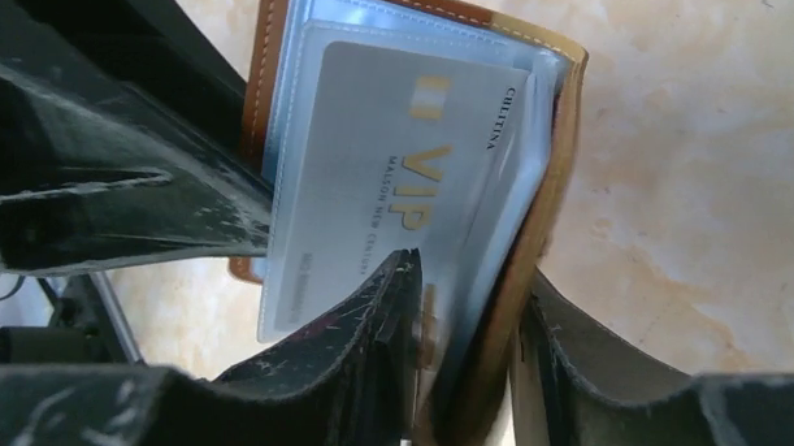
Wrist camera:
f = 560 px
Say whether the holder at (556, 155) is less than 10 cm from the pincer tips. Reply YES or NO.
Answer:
YES
